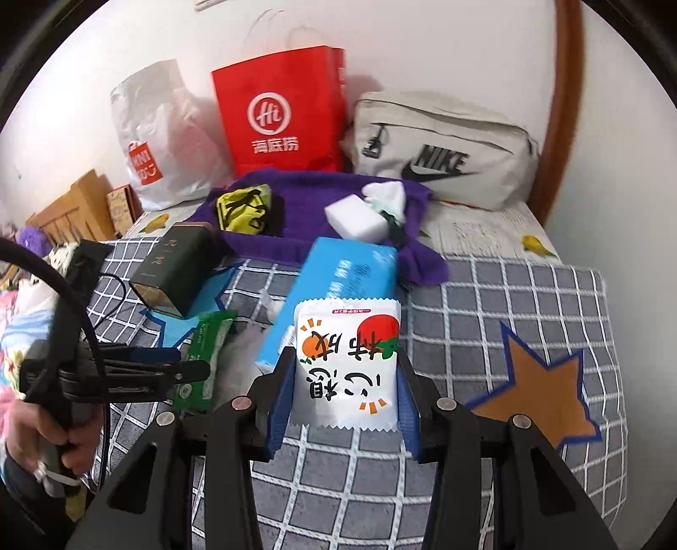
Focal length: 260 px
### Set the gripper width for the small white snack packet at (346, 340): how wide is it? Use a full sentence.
The true width of the small white snack packet at (346, 340) is 0.043 m.

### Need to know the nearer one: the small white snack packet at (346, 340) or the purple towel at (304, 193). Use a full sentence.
In the depth comparison of the small white snack packet at (346, 340) and the purple towel at (304, 193), the closer one is the small white snack packet.

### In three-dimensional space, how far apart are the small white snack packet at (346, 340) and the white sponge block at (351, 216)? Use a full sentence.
Going straight from the small white snack packet at (346, 340) to the white sponge block at (351, 216) covers 0.247 m.

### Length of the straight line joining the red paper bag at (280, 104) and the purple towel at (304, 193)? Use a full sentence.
The estimated distance from the purple towel at (304, 193) to the red paper bag at (280, 104) is 0.178 m.

